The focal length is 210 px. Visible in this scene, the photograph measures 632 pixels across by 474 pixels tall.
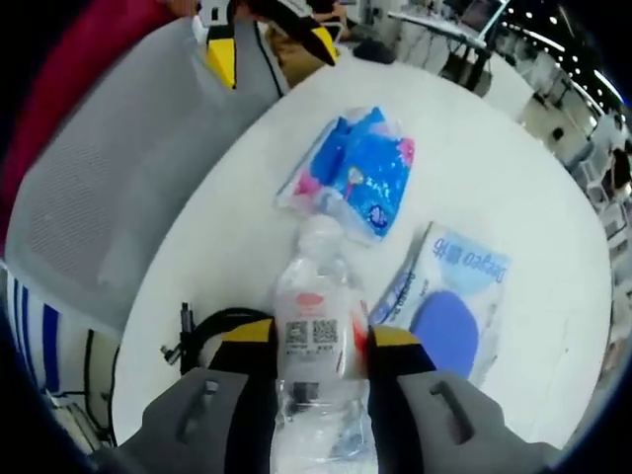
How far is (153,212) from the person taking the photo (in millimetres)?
201

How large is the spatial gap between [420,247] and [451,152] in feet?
0.549

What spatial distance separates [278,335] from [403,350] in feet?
0.188

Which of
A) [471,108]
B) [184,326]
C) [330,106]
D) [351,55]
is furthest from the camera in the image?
[351,55]

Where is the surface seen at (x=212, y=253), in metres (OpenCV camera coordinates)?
(-0.099, 0.019, 0.176)

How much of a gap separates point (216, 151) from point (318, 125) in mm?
142

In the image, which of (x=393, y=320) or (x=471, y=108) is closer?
(x=393, y=320)

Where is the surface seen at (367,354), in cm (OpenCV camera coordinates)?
(2.3, 5.9, 8.8)

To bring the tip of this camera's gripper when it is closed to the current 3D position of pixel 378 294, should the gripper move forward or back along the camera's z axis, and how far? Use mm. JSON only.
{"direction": "forward", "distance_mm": 34}

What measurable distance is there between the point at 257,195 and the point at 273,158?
50mm

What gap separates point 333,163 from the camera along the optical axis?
190mm

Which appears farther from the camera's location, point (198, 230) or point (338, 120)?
point (338, 120)

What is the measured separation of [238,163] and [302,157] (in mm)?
74

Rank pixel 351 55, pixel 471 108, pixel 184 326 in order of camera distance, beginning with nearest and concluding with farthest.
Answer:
pixel 184 326 < pixel 471 108 < pixel 351 55

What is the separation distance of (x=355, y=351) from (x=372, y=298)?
0.266ft

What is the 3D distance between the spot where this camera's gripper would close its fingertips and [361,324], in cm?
3.6

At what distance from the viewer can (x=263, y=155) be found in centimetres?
22.1

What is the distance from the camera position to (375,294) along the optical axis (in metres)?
0.162

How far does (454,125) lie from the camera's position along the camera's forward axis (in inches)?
10.10

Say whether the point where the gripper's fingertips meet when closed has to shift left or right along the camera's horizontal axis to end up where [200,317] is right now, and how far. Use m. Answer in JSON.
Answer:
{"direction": "left", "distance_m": 0.116}

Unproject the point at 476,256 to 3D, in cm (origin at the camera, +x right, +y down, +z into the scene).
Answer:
(13.8, 2.0, 14.8)

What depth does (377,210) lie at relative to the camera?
17.1 centimetres

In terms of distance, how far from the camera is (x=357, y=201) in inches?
6.60

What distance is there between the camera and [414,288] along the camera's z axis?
15.2 centimetres

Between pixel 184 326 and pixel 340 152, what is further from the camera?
pixel 340 152

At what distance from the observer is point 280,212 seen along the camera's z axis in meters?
0.192

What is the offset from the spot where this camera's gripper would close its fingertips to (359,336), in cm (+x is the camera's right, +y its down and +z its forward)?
(0.8, -0.6, -3.7)
